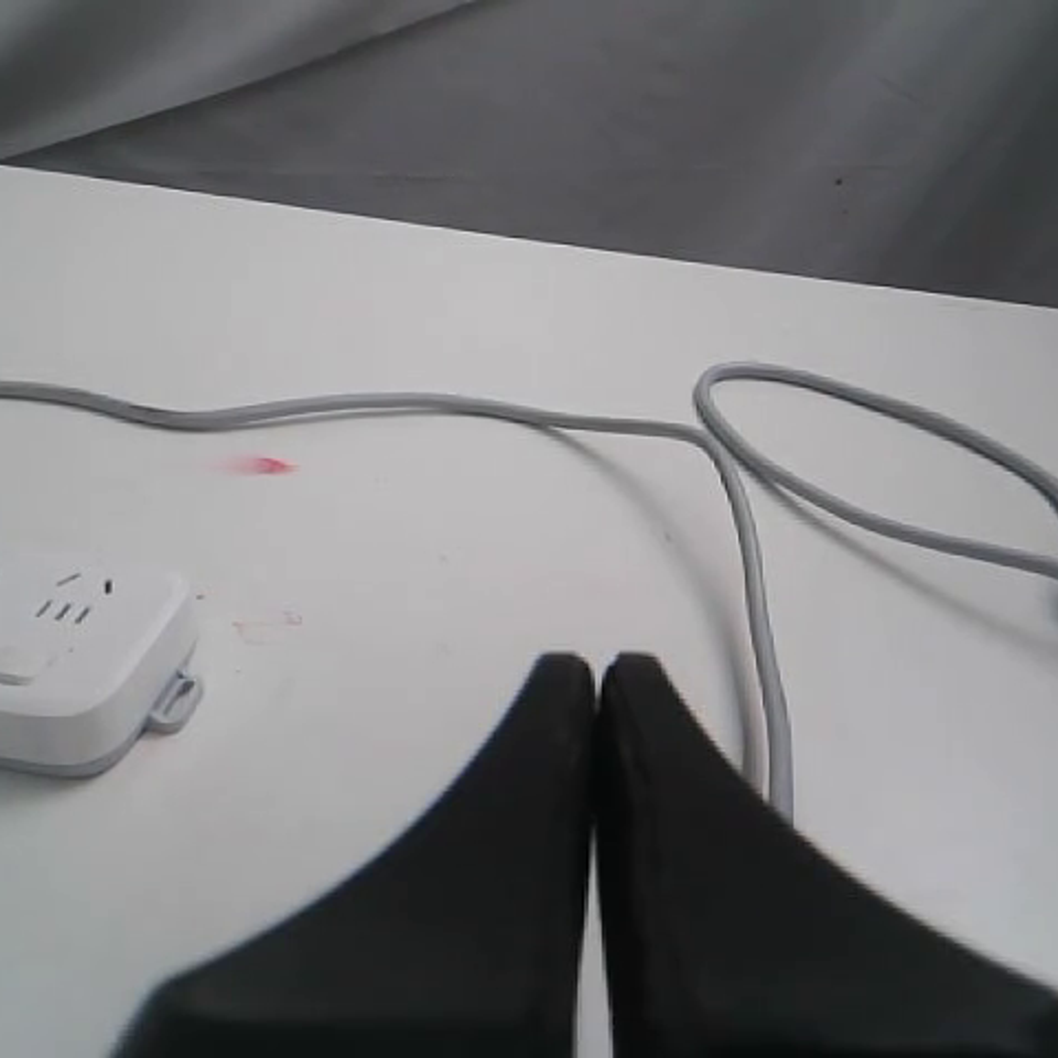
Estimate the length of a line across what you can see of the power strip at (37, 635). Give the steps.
Actual size ≈ 7.0 cm
Edges: (20, 768), (48, 553)
Size in pixels = sqrt((48 - 20)^2 + (768 - 553)^2) = 217 px
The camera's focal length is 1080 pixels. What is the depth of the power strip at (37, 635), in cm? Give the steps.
Depth = focal length * actual size / size in pixels = 1080 * 7.0 / 217 = 34.8 cm
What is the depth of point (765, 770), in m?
0.36
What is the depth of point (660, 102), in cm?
116.6
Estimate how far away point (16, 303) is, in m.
0.57
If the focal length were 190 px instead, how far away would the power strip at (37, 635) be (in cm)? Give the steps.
Depth = focal length * actual size / size in pixels = 190 * 7.0 / 217 = 6.1 cm
